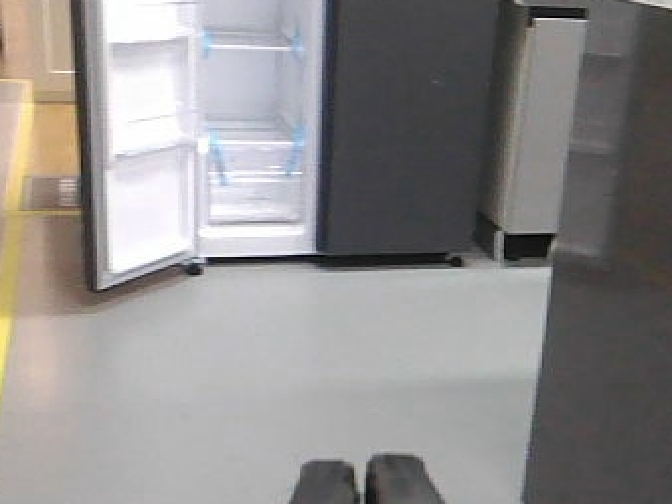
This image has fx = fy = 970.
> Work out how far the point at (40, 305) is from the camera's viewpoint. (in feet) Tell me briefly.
The camera is 8.2 feet from the point at (40, 305).
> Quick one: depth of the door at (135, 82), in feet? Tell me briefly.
The door at (135, 82) sits about 7.9 feet away.
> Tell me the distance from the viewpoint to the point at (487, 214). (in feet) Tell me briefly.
The point at (487, 214) sits about 10.1 feet away.
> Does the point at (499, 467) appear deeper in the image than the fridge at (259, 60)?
No.
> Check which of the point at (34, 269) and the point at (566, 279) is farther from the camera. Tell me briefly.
The point at (34, 269) is the farther one.
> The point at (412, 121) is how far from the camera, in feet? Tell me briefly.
The depth is 9.1 feet.
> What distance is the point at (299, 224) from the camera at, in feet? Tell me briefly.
I'd estimate 9.6 feet.
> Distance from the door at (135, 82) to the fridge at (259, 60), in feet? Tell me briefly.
Around 2.6 feet.
